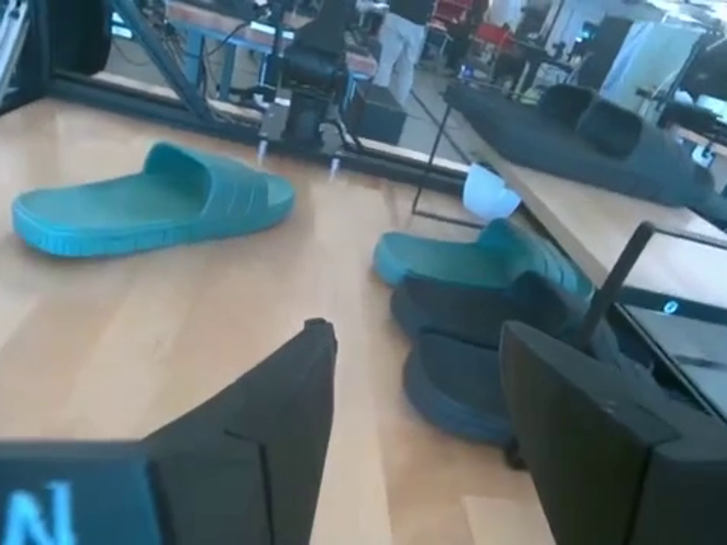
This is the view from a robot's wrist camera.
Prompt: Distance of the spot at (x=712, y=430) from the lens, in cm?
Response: It's roughly 6.1 cm from the lens.

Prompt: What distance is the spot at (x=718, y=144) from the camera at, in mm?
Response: Depth: 3334 mm.

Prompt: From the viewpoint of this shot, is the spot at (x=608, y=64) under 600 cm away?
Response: yes

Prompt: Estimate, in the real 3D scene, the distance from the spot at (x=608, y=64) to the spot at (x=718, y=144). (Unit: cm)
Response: 100.3 cm or so.

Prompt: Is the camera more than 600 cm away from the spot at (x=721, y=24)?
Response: no

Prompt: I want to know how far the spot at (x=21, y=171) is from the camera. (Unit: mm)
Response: Its depth is about 487 mm.

